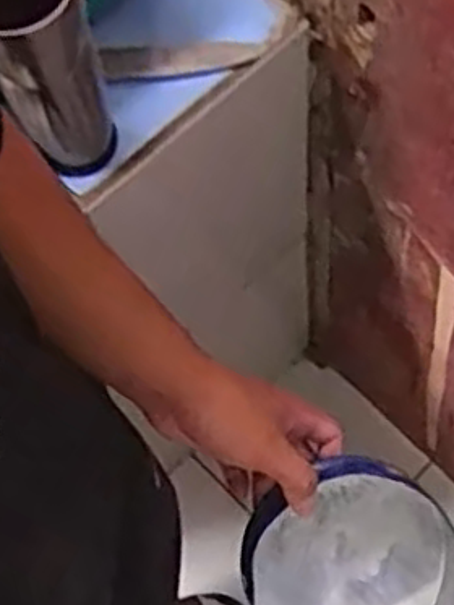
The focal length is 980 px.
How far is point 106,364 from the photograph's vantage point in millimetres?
597

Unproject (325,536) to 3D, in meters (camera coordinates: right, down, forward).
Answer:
(0.068, 0.162, 0.661)

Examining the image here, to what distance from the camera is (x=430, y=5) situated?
2.281 feet

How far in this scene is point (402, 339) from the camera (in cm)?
115.1

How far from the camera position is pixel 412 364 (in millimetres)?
1167

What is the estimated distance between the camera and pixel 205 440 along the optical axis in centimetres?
60.2

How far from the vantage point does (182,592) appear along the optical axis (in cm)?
131.8

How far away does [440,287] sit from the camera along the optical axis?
0.974 m

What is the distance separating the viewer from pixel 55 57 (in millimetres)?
702

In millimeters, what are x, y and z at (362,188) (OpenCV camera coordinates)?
(133, -109, 973)

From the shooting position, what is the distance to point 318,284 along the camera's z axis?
125.5 centimetres

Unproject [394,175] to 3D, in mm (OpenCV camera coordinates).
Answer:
(153, -113, 904)
